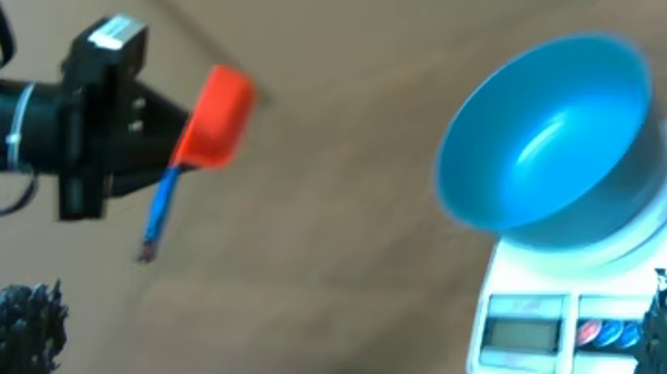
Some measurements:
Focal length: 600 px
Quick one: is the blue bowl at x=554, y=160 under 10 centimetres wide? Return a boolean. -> false
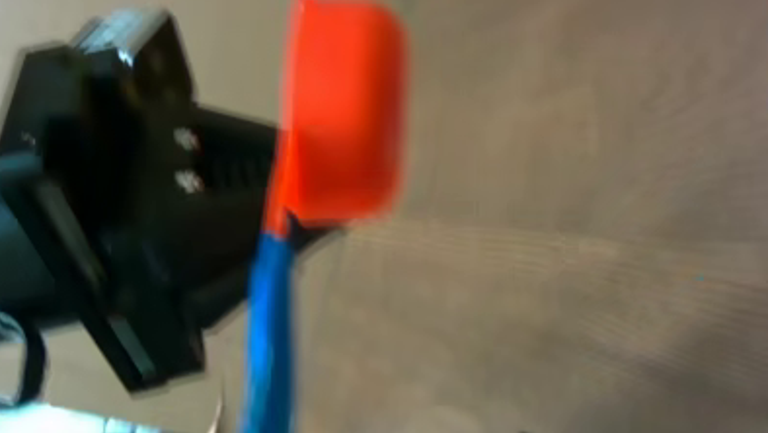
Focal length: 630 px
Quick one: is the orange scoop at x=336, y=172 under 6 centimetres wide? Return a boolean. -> true
